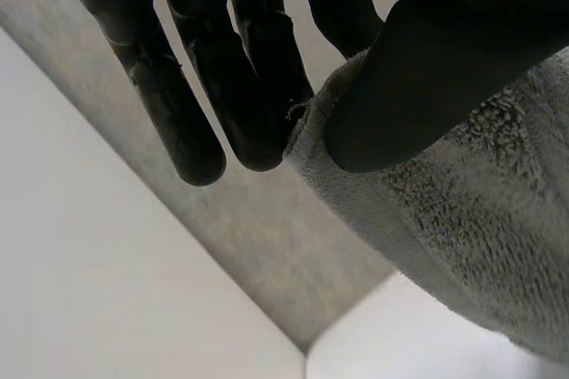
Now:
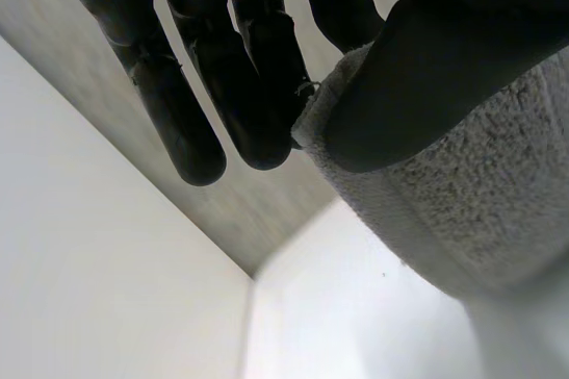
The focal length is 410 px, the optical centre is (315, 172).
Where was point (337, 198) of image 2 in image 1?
[394, 272]
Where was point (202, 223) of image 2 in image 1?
[254, 294]
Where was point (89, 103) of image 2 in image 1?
[151, 173]
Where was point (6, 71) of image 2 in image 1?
[80, 145]
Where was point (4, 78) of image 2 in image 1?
[78, 153]
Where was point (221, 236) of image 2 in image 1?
[273, 308]
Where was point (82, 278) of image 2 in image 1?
[145, 369]
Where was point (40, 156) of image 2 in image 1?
[107, 233]
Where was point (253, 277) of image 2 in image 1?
[306, 353]
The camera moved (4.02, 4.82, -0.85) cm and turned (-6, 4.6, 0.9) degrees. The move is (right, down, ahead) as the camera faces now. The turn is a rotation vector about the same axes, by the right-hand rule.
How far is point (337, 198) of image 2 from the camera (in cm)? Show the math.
Match in image 1: (394, 272)
Lens distortion: small
With the camera's turn undone = (394, 272) rotated by (6, -4.6, -0.9) degrees = (360, 226)
Parallax in y = 226 - 198 = 28 px
Pixels from centre = 226 - 172 = 54 px
Depth = (focal length * move down - pixels from centre * move ahead) / parallax = (410 * 4.82 - 54 * (-0.85)) / 28 = (1976.2 - (-45.9)) / 28 = 2022.1 / 28 = 72.2 cm
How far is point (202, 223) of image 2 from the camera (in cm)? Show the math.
Match in image 1: (254, 294)
Lens distortion: small
With the camera's turn undone = (254, 294) rotated by (6, -4.6, -0.9) degrees = (223, 251)
Parallax in y = 251 - 223 = 28 px
Pixels from centre = 251 - 172 = 79 px
Depth = (focal length * move down - pixels from centre * move ahead) / parallax = (410 * 4.82 - 79 * (-0.85)) / 28 = (1976.2 - (-67.15)) / 28 = 2043.35 / 28 = 73.0 cm
